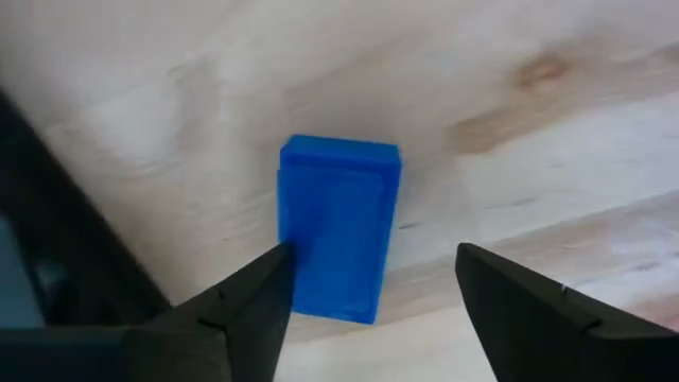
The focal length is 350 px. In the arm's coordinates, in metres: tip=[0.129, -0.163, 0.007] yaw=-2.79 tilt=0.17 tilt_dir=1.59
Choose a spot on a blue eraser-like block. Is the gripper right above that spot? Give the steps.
Blue eraser-like block: pixel (337, 223)
Spot straight below the gripper: (374, 255)
Error right in the picture ≈ -0.011 m
Error up in the picture ≈ 0.011 m
Picture right, in the arm's axes = (cos(yaw), sin(yaw)) = (cos(-2.79), sin(-2.79)) = (-0.939, -0.344)
Picture up, in the arm's axes = (-sin(yaw), cos(yaw)) = (0.344, -0.939)
Move = error right × picture right + error up × picture up = -0.011 × (-0.939, -0.344) + 0.011 × (0.344, -0.939) = (0.014, -0.007) m
Goal = tip + move = (0.129, -0.163) + (0.014, -0.007) = (0.143, -0.170) m
Distance to move = √(0.014² + (-0.007)²) = 0.016 m
Lined up (within 0.02 m)? 0.016 < 0.02, so yes
